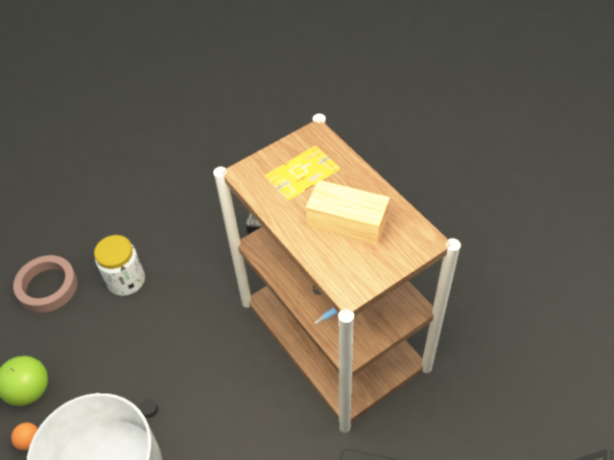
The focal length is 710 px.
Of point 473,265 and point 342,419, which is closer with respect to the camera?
point 342,419

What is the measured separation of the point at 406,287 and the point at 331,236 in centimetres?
19.6

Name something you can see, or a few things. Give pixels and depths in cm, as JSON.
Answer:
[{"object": "ball", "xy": [23, 435], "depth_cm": 106.1}]

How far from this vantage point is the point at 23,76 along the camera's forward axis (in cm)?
160.4

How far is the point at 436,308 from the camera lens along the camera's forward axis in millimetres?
980

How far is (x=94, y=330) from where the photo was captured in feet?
3.962

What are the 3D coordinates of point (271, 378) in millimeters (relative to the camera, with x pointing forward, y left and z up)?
(1143, 56, -237)

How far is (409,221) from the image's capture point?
2.928 feet

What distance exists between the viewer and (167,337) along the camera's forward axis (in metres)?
1.194

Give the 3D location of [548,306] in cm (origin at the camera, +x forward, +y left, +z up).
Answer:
(120.2, -40.6, -12.8)

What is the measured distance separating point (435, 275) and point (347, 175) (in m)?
0.381

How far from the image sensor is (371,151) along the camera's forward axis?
4.680 ft

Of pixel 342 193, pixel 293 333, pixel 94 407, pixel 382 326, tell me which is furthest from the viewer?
pixel 293 333

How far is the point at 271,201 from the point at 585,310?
0.605m

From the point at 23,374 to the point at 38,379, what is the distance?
0.025 metres

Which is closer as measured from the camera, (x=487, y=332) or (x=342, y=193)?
(x=342, y=193)

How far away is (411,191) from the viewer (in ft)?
4.469

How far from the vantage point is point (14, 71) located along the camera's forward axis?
63.59 inches
